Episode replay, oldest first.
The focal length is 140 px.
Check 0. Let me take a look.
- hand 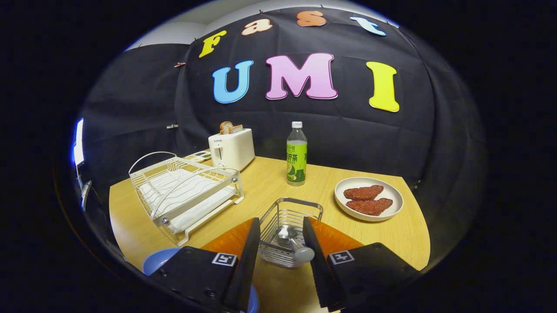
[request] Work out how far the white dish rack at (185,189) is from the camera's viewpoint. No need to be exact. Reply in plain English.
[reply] The estimated depth of the white dish rack at (185,189) from the camera is 376 millimeters.
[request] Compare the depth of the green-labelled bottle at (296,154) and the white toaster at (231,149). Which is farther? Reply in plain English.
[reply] Ranking the green-labelled bottle at (296,154) and the white toaster at (231,149) by depth, the farther comes out as the white toaster.
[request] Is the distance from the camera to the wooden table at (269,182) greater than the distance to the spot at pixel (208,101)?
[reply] No.
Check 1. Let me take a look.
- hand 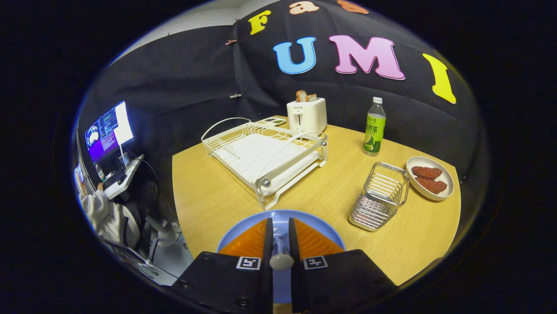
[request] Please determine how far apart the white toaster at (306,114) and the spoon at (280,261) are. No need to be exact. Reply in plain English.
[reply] In the real scene, the white toaster at (306,114) and the spoon at (280,261) are separated by 503 millimeters, point to point.
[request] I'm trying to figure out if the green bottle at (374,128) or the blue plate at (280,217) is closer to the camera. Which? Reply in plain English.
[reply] Of the green bottle at (374,128) and the blue plate at (280,217), the camera is closer to the blue plate.
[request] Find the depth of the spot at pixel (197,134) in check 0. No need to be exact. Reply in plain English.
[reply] Looking through the camera, the spot at pixel (197,134) in check 0 is about 904 millimeters away.
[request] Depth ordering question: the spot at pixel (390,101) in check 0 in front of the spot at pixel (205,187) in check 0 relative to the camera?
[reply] No.
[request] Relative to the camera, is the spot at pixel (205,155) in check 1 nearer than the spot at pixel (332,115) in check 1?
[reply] Yes.
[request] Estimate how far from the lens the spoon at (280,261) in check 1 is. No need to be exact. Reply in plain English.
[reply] The depth at the spoon at (280,261) in check 1 is 66 millimeters.
